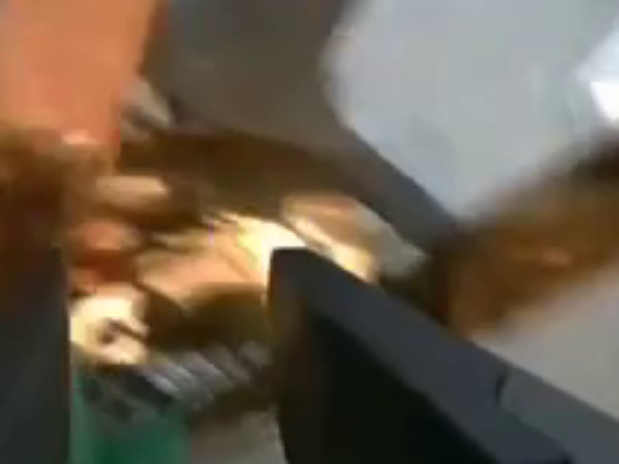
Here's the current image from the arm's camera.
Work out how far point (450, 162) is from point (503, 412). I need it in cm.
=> My estimate is 138.1 centimetres.
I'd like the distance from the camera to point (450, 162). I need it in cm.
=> 143.9 centimetres, roughly.
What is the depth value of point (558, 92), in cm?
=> 156.3 centimetres.
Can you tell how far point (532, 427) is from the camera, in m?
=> It's 0.072 metres away.
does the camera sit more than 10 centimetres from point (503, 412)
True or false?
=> false
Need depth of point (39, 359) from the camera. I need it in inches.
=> Approximately 3.2 inches.
